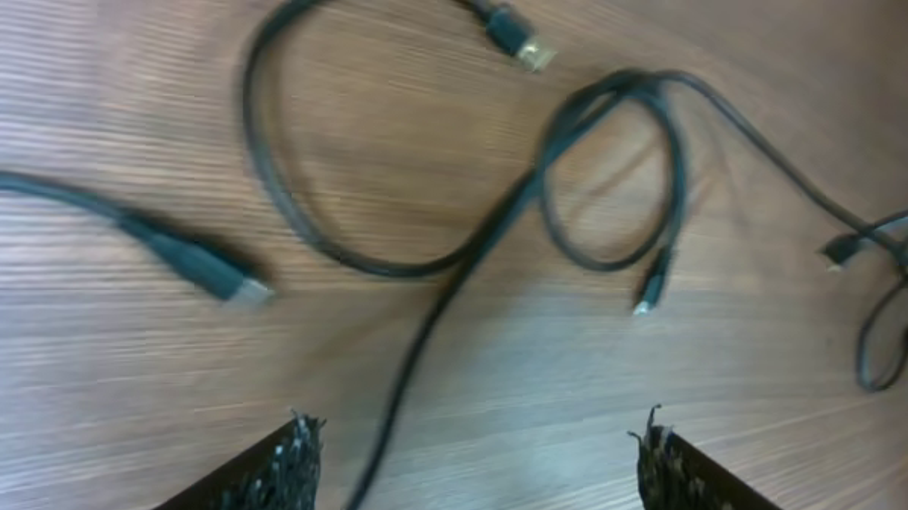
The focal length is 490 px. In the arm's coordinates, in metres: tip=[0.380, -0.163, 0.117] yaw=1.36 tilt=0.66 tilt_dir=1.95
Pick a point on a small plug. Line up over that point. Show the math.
Small plug: pixel (656, 277)
Where the gripper would land: (315, 325)
Gap right in the picture ~ 0.209 m
Gap up in the picture ~ 0.010 m
Picture right, in the arm's axes = (cos(yaw), sin(yaw)) = (cos(1.36), sin(1.36)) = (0.209, 0.978)
Picture up, in the arm's axes = (-sin(yaw), cos(yaw)) = (-0.978, 0.209)
Move = gap right * picture right + gap up * picture up = 0.209 * (0.209, 0.978) + 0.010 * (-0.978, 0.209) = (0.034, 0.206) m
New position = tip + move = (0.380, -0.163) + (0.034, 0.206) = (0.414, 0.043) m
Distance to move = sqrt(0.034**2 + 0.206**2) = 0.209 m
Lined up to begin with (within 0.02 m)? 0.209 >= 0.02, so no
